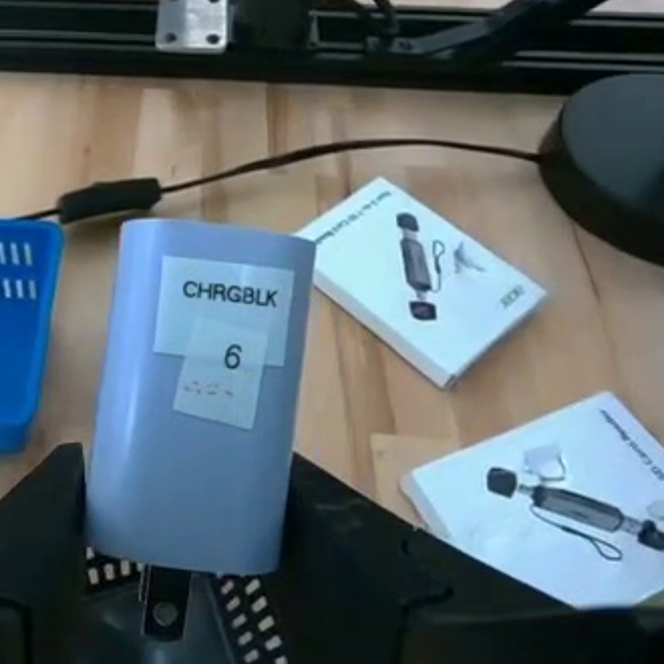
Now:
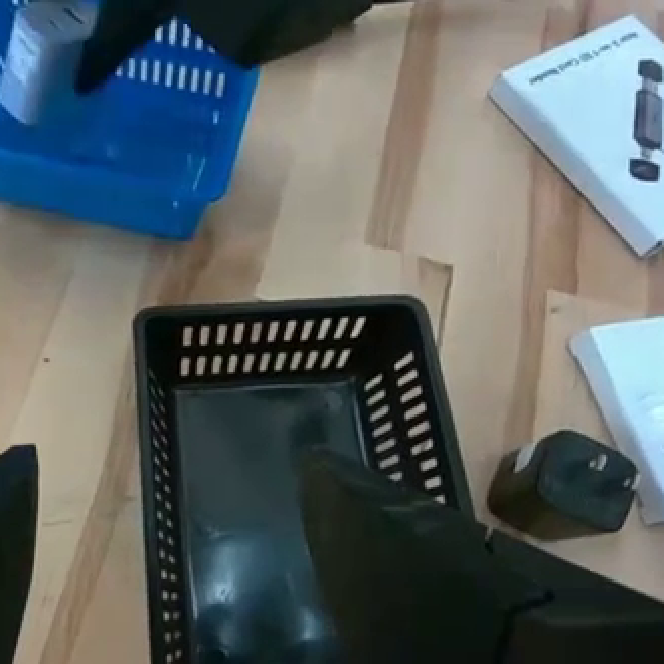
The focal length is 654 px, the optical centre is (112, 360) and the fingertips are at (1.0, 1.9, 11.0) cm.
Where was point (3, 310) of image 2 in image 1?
out of view
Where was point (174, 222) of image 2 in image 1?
[5, 439]
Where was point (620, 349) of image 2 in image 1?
[441, 487]
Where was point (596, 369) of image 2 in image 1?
[427, 509]
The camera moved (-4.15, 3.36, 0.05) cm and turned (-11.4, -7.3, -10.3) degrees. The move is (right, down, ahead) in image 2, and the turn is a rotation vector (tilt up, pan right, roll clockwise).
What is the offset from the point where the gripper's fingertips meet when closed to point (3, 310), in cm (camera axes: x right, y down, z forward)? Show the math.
Match in image 1: out of view, so can't triangulate
Estimated depth ≈ 31.6 cm
Right of the camera = (x - centre x) · depth / focal length = (3 - 112) · 31.6 / 654 = -5.3 cm
Down from the camera = (y - centre y) · depth / focal length = (310 - 360) · 31.6 / 654 = -2.4 cm
Offset = (right, down, depth) - fingertips = (-5.3, -2.4, 31.6) - (1.0, 1.9, 11.0) = (-6.3, -4.3, 20.6) cm
Is that point where the fingertips would close? no
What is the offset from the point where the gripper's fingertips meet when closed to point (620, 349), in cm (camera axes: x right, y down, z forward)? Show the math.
Match in image 1: (441, 487)
Lens distortion: small
Without the rotation = (441, 487) rotated by (11.4, 7.3, 10.3) degrees = (523, 427)
Parallax in x = 523 - 620 = -97 px
Pixels from centre = 523 - 112 = 411 px
Depth = (focal length · move right - pixels from centre · move ahead) / parallax = (654 · (-4.15) - 411 · 0.05) / (-97) = (-2714.1 - 20.55) / (-97) = -2734.65 / (-97) = 28.2 cm
Right of the camera ≈ 22.3 cm
Down from the camera ≈ -0.5 cm
Offset = (right, down, depth) - fingertips = (22.3, -0.5, 28.2) - (1.0, 1.9, 11.0) = (21.3, -2.4, 17.2) cm
Is that point where the fingertips would close? no
